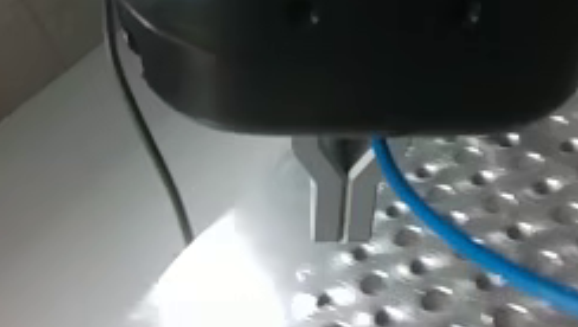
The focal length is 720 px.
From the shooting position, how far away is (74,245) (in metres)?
1.629

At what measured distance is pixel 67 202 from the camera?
1804mm

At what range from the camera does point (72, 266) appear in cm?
155.9

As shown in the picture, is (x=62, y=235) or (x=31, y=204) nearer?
(x=62, y=235)

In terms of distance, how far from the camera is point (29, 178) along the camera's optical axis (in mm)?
1991

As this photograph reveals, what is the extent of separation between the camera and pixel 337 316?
196 millimetres

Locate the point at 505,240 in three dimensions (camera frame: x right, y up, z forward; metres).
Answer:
(0.060, -0.021, 0.198)

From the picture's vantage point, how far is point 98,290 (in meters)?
1.456

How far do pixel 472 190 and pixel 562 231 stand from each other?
0.110 ft

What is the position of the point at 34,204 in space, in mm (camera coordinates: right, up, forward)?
(-656, -107, 1857)

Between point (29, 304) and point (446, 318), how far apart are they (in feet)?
4.800

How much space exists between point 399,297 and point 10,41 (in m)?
2.403

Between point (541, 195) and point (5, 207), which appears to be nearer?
point (541, 195)

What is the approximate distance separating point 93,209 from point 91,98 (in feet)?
2.223

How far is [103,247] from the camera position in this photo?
1.575 metres

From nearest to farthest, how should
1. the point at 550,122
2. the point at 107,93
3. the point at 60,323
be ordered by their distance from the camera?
1. the point at 550,122
2. the point at 60,323
3. the point at 107,93

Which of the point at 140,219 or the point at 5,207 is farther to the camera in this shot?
the point at 5,207

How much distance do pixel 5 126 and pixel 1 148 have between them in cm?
15.7

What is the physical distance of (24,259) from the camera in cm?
165.4

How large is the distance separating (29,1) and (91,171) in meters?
0.815

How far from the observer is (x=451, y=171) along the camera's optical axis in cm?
23.2

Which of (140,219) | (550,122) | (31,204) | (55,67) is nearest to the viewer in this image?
(550,122)

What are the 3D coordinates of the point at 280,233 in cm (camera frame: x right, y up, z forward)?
(-0.3, -2.3, 23.6)
